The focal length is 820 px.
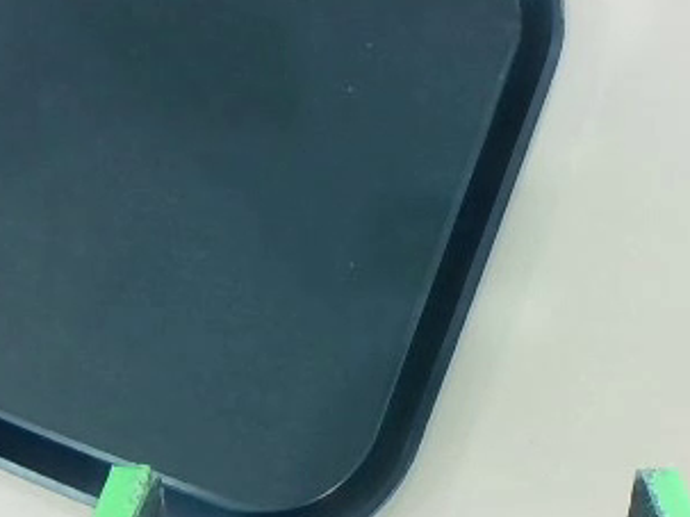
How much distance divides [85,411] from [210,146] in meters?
0.110

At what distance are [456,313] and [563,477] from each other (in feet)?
0.275

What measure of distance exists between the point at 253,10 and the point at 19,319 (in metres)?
0.148

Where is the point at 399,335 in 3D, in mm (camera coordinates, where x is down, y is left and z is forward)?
(29, -20, 305)

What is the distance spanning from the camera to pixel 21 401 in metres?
0.299

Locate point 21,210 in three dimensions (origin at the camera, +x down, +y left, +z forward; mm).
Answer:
(-19, 124, 300)

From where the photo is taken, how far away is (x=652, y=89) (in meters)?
0.315

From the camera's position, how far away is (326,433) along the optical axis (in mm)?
304

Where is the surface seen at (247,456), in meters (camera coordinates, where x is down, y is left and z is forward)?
(0.074, 0.037, 0.302)

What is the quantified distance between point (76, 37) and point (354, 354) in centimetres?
16.2

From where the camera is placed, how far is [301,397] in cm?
30.3

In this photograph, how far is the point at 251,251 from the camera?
11.93 inches

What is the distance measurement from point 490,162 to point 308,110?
0.071m

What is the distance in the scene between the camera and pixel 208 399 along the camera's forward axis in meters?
0.302

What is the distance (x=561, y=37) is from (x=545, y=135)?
0.039 meters

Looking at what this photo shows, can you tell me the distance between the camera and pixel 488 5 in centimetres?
30.7

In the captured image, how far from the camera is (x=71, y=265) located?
30.0 cm

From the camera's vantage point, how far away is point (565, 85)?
12.34 inches
